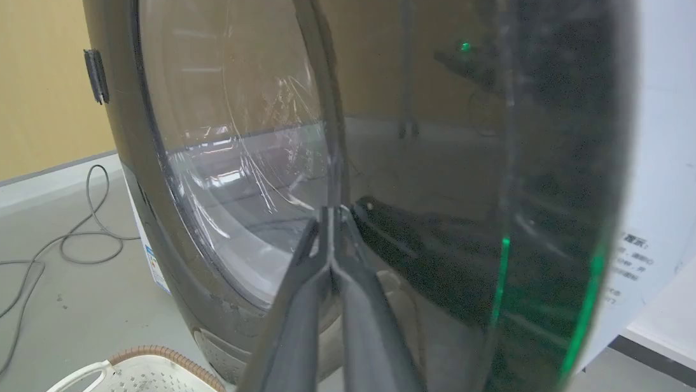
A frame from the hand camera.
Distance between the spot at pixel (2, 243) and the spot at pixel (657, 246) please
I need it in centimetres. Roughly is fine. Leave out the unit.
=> 114
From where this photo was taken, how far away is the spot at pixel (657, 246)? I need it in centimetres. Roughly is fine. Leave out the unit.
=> 17
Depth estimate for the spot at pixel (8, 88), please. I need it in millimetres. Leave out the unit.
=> 681
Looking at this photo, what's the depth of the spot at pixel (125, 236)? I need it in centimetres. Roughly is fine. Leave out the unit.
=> 77
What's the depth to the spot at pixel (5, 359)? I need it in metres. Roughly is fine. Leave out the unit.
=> 0.47
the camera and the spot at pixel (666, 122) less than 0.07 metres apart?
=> no
